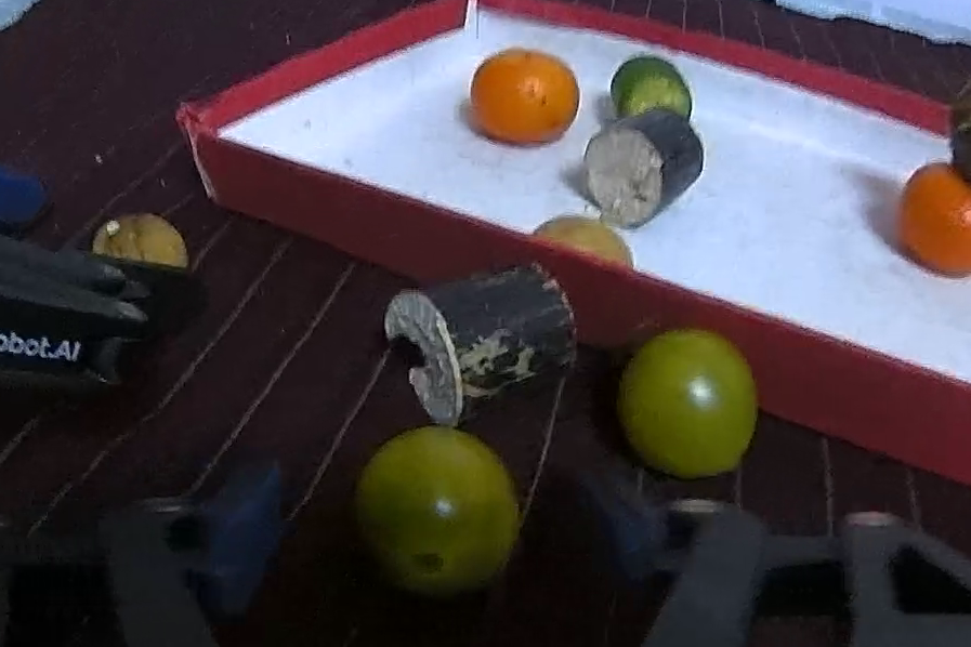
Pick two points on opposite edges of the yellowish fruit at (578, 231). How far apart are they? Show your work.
Actual size ≈ 2.3 cm
Opposite edges: (547, 221), (628, 247)
Size in pixels = √((628 - 547)² + (247 - 221)²) = 85 px
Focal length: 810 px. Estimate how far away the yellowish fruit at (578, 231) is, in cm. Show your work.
Distance from the camera = focal length · actual size / size in pixels = 810 · 2.3 / 85 = 21.9 cm
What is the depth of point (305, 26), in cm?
43.9
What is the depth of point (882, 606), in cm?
6.3
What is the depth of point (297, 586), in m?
0.15
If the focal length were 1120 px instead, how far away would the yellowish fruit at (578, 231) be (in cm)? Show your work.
Distance from the camera = focal length · actual size / size in pixels = 1120 · 2.3 / 85 = 30.3 cm
